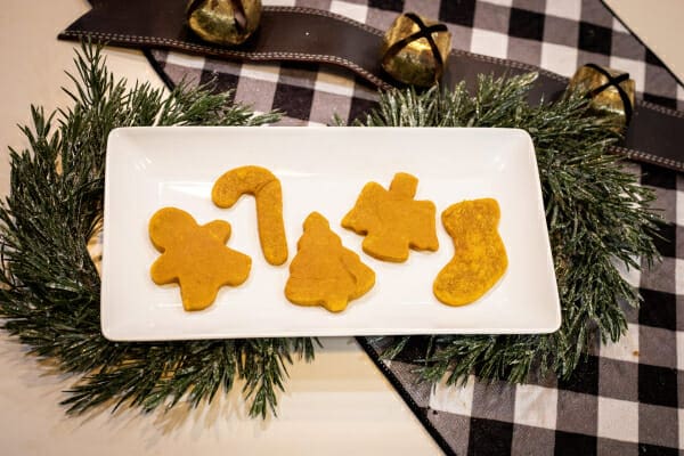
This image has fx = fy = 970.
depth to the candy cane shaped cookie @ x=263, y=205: 614 millimeters
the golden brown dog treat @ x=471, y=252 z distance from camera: 613 millimeters
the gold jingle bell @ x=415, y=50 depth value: 651 millimeters
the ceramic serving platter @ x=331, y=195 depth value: 631 millimeters
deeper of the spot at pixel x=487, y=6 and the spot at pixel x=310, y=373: the spot at pixel x=487, y=6
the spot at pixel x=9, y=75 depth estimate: 673 millimeters
